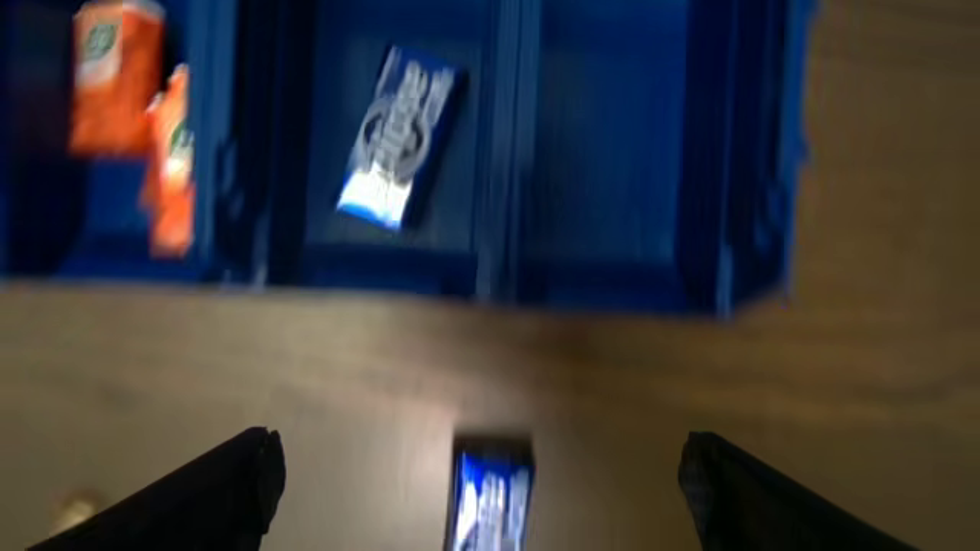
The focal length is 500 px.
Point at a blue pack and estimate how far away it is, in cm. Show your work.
Pixel: (406, 120)
Edges: (371, 221), (429, 57)
Size in pixels = √((429 − 371)² + (221 − 57)²) = 174 px
Physical size ≈ 7.6 cm
Distance from the camera = focal length × physical size / size in pixels = 500 × 7.6 / 174 = 21.8 cm
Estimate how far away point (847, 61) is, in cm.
25.8
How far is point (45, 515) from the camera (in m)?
0.239
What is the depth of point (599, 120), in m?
0.248
